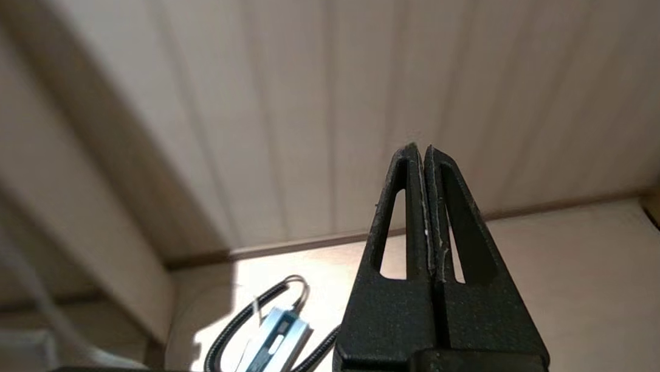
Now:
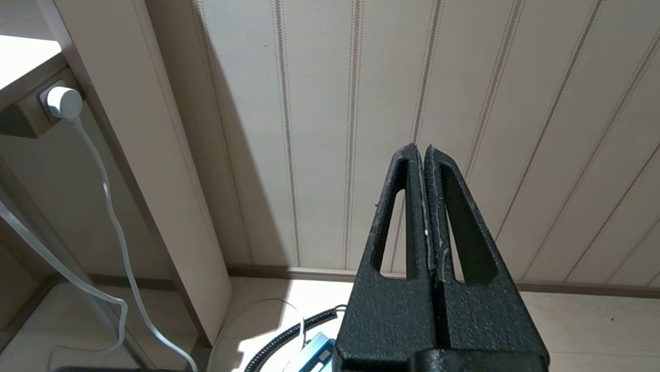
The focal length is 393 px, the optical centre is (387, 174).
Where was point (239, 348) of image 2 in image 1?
[195, 339]
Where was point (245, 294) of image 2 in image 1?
[190, 286]
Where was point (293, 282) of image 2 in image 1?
[238, 264]
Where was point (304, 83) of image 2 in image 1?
[202, 63]
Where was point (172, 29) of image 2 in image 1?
[25, 20]
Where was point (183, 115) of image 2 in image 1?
[70, 117]
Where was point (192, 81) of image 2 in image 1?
[70, 77]
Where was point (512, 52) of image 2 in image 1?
[415, 4]
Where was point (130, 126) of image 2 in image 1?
[1, 145]
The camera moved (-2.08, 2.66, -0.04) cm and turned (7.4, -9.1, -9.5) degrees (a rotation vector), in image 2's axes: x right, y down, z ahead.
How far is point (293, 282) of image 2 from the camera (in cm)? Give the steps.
Same point in image 1: (238, 264)
Lens distortion: small
Without the rotation = (238, 264) rotated by (-7.4, 9.1, 9.5) degrees = (285, 292)
Disparity in y = 292 - 282 = 10 px
Pixels from centre = 292 - 174 = 118 px
Depth = (focal length × move down - pixels from centre × move ahead) / disparity = (393 × 2.66 - 118 × (-0.04)) / 10 = (1045.38 - (-4.72)) / 10 = 1050.1 / 10 = 105.0 cm
